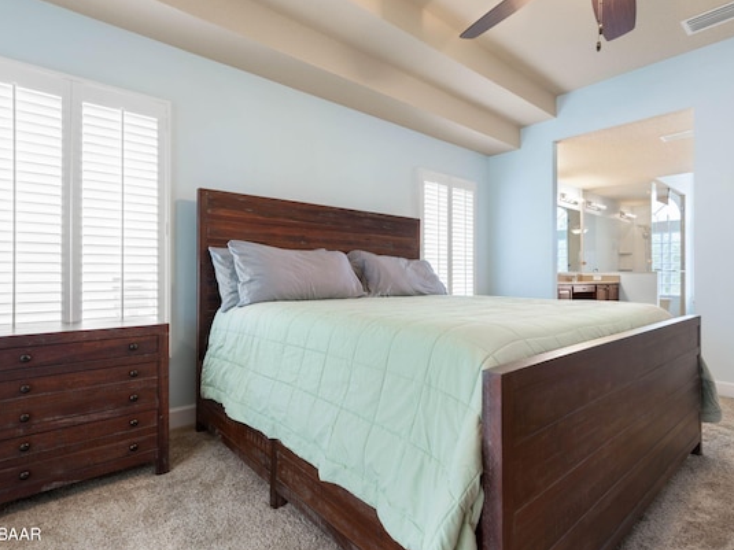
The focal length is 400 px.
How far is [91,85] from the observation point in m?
2.26

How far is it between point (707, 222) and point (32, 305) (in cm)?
468

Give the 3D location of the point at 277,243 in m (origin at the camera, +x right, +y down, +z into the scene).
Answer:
(-0.63, -0.23, 2.87)

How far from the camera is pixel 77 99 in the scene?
87.3 inches

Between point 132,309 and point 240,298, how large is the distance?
0.67 m

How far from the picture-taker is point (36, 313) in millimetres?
2083

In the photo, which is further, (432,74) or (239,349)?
(432,74)

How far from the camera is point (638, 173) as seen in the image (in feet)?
20.4

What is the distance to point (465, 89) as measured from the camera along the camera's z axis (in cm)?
356

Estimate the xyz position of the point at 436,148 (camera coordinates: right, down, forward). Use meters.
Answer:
(0.75, -1.36, 4.29)

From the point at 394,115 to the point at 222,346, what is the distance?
2.54 metres

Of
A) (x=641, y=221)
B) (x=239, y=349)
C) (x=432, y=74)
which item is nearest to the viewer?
(x=239, y=349)

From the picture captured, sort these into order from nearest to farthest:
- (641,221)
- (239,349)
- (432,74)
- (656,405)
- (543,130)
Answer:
(656,405) < (239,349) < (432,74) < (543,130) < (641,221)

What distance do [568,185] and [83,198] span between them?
23.5ft

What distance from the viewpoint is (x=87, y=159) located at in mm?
2251

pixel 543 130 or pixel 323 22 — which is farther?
pixel 543 130

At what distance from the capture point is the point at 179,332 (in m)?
2.61

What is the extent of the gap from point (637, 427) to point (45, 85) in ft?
10.5

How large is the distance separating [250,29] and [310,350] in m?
2.06

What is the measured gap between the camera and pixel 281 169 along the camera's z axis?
308 cm

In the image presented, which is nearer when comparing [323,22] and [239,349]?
[239,349]

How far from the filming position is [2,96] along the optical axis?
6.59 feet

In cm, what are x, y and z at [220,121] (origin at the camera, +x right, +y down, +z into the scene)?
(-101, -106, 277)
